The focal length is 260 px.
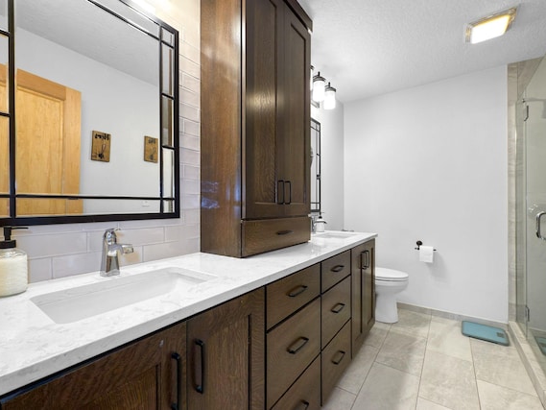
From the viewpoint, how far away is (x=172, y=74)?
1.30m

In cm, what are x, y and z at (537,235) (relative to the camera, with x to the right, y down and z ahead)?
(188, 22, 179)

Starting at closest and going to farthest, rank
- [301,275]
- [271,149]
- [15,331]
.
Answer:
[15,331] → [301,275] → [271,149]

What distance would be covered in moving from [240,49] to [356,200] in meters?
2.37

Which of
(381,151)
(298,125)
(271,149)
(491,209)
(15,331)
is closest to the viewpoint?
(15,331)

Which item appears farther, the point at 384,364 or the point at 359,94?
the point at 359,94

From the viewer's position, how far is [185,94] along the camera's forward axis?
4.48 feet

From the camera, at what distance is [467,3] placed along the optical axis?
1.63 m

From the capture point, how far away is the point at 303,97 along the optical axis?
1761 millimetres

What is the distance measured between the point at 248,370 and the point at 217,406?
0.45 ft

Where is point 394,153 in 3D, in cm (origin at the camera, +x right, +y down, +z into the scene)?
(139, -59, 290)

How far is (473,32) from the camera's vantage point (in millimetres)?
1880

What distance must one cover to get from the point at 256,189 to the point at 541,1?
216 cm

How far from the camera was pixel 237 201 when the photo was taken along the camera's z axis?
127 cm

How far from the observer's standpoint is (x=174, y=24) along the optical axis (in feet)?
4.31

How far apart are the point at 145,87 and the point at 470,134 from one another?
2.85 metres

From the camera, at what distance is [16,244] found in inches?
32.4

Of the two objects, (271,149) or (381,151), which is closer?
(271,149)

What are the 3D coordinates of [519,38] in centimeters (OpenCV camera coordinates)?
(192, -129, 196)

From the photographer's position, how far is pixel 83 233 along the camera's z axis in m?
0.99

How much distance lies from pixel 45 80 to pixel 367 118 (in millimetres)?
2979

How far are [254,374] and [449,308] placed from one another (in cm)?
256

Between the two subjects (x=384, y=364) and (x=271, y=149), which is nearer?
(x=271, y=149)
